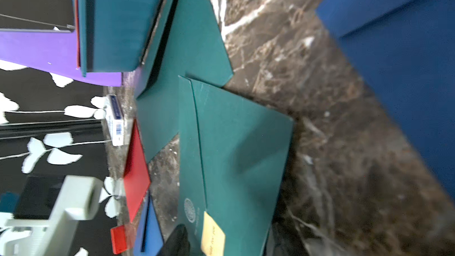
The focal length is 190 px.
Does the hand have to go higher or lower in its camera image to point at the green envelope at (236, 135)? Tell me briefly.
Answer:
Needs to go up.
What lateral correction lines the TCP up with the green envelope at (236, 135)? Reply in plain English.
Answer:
0.005 m to the right to line up with the green envelope at (236, 135).
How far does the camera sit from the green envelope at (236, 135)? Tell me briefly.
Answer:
Estimated at 0.112 m.
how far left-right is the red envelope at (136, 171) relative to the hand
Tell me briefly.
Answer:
0.162 m to the left or so.
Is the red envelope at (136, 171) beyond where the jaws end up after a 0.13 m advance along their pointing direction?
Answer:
yep
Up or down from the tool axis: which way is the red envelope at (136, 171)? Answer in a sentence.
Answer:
To aim directly at the red envelope at (136, 171), the end effector must shift, in its own frame, down.
